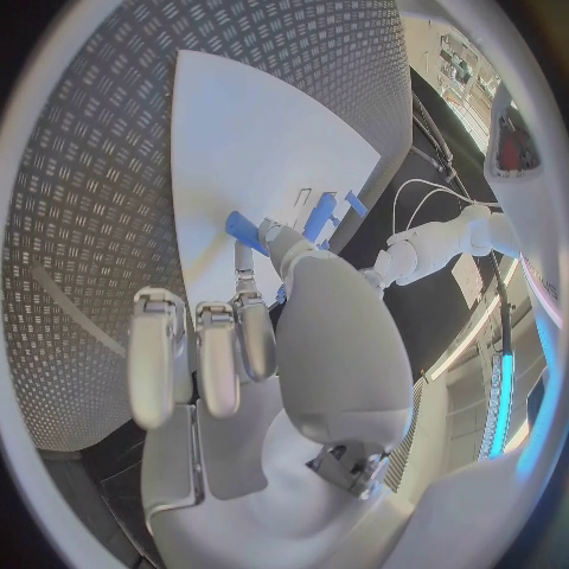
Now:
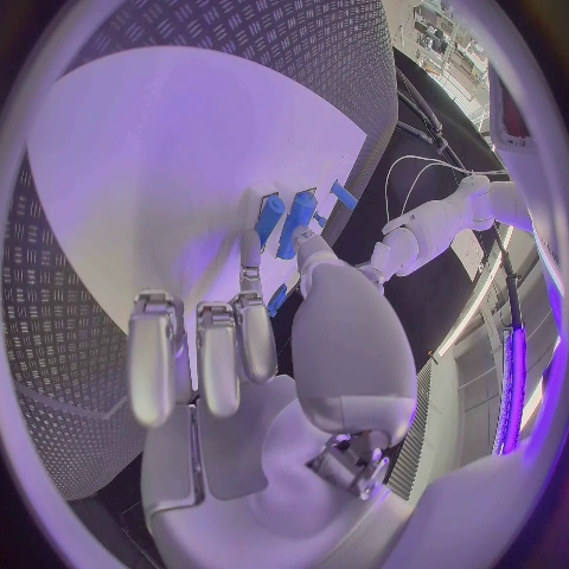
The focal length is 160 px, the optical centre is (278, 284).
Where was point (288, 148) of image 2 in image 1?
[321, 160]
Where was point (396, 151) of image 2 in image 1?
[407, 173]
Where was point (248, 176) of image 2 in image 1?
[294, 173]
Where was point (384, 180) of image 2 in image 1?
[393, 198]
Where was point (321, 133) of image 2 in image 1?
[344, 151]
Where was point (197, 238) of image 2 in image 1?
[255, 208]
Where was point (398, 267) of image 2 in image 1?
[398, 275]
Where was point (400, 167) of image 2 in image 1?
[408, 188]
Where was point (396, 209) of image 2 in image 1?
[402, 225]
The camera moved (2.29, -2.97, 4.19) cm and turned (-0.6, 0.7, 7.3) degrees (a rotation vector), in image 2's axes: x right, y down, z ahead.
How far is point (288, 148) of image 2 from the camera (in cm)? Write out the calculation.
In image 1: (321, 160)
Lens distortion: too large to triangulate
Estimated depth ~ 11.0 cm
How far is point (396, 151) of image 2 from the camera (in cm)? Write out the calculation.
In image 1: (407, 173)
Lens distortion: too large to triangulate
Estimated depth ~ 47.4 cm
